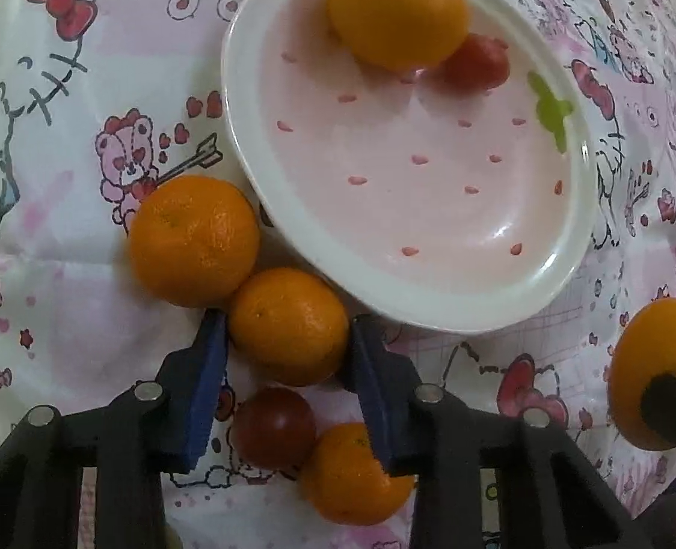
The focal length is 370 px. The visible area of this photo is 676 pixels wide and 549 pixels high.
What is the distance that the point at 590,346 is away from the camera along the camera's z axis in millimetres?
185

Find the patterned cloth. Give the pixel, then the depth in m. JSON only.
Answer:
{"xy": [14, 265], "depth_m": 0.093}

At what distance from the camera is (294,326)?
10.8 cm

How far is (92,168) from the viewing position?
0.110 meters

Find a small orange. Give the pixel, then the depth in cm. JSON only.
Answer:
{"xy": [288, 324], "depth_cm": 10.8}

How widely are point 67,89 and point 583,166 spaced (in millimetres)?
253

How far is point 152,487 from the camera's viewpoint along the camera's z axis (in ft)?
0.175

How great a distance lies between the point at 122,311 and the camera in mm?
117

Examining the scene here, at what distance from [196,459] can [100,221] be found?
0.091 meters

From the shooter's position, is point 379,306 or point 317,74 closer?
point 379,306

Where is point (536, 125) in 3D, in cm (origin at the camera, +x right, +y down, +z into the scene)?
(11.9, -8.2, 18.2)

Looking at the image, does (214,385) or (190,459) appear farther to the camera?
(214,385)

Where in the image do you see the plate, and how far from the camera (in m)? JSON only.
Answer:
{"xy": [405, 306], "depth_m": 0.129}

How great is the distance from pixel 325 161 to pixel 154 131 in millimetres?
71

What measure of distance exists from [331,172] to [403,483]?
0.125 meters

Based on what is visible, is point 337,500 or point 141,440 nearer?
point 141,440

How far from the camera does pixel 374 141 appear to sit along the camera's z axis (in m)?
0.158

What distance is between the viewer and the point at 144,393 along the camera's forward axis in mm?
74

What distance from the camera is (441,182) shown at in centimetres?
16.6

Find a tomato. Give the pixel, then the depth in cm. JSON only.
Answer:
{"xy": [273, 426], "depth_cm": 11.9}

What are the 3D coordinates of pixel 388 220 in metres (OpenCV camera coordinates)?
(0.022, -0.023, 0.155)
